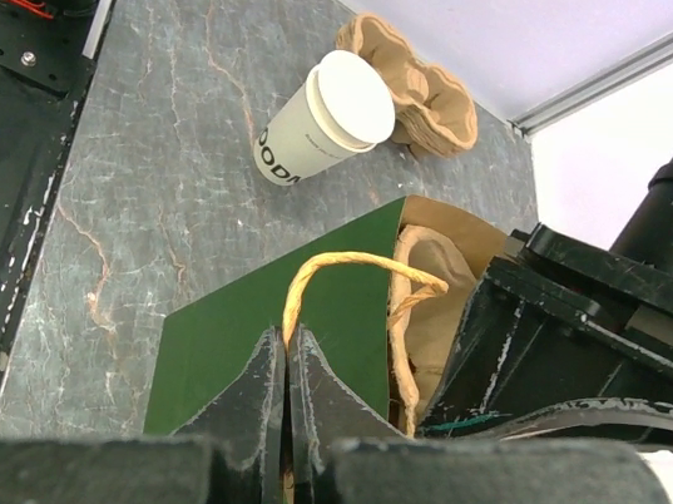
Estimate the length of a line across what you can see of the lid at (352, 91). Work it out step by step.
Physical size ~ 8.8 cm
Edges: (328, 54), (385, 139)
Size in pixels = sqrt((385 - 328)**2 + (139 - 54)**2) = 102 px
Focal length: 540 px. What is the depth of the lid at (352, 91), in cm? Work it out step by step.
Distance = focal length * physical size / size in pixels = 540 * 8.8 / 102 = 46.6 cm
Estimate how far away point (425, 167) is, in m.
0.731
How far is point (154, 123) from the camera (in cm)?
49.4
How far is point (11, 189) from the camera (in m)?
0.401
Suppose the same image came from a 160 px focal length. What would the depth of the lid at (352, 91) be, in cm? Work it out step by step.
Distance = focal length * physical size / size in pixels = 160 * 8.8 / 102 = 13.8 cm
